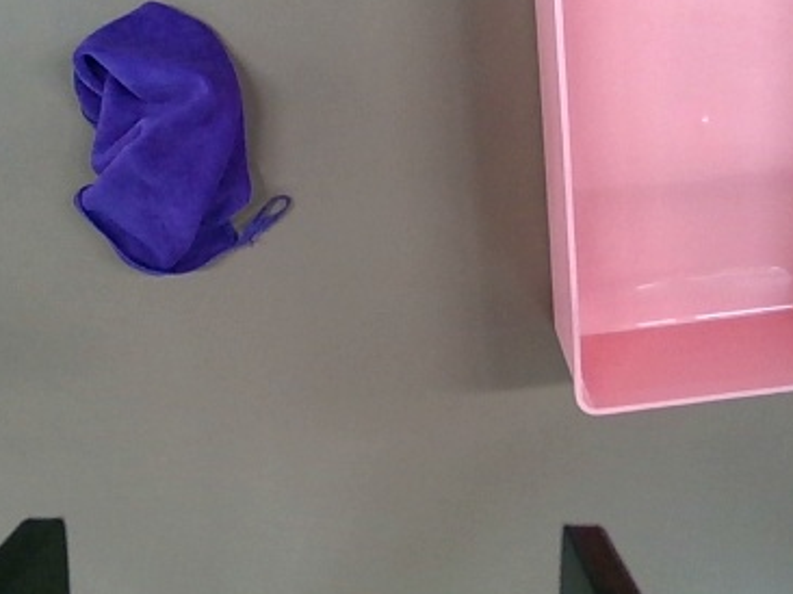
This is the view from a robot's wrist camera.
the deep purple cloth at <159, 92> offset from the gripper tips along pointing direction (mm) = 370
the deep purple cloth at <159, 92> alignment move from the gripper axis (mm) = 121 left / 106 up
